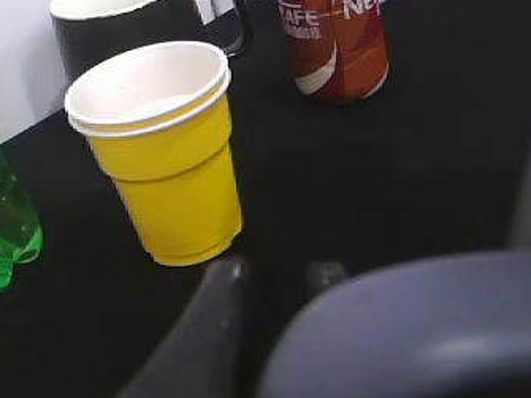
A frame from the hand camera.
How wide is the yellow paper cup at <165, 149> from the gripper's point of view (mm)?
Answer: roughly 55 millimetres
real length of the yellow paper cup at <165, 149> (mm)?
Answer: roughly 98 millimetres
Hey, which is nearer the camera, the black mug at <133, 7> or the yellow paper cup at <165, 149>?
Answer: the yellow paper cup
